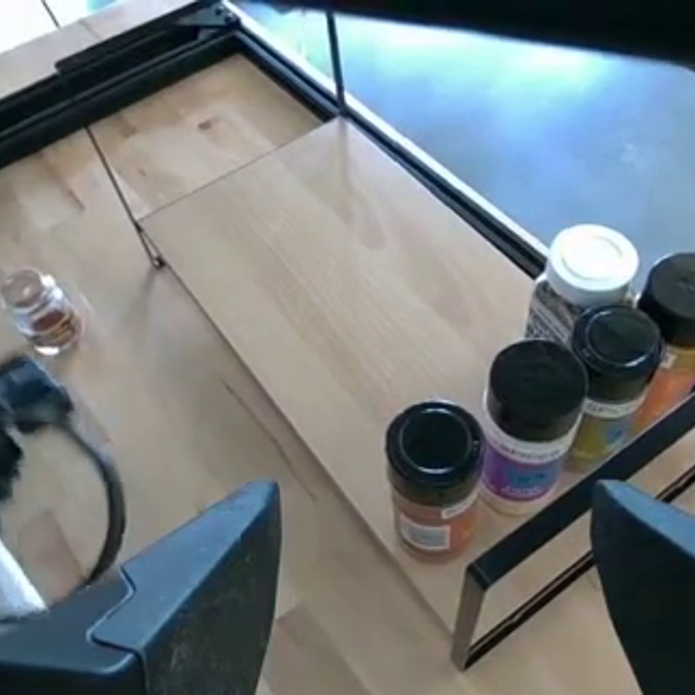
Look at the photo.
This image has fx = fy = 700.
<question>Suppose the robot wants the black-lidded jar at pixel (x=616, y=341) to leave its view as fast as possible. Should it rotate the camera left or right?</question>
<answer>left</answer>
<question>In a sideways sweep starting at the far right edge of the camera view, does the gripper line up with the white-lidded jar at pixel (x=584, y=280) after or before its current spot?</question>
<answer>before</answer>
<question>Would the horizontal pixel coordinate of the centre be larger than that of the black-lidded jar at pixel (x=616, y=341)?</question>
<answer>no</answer>
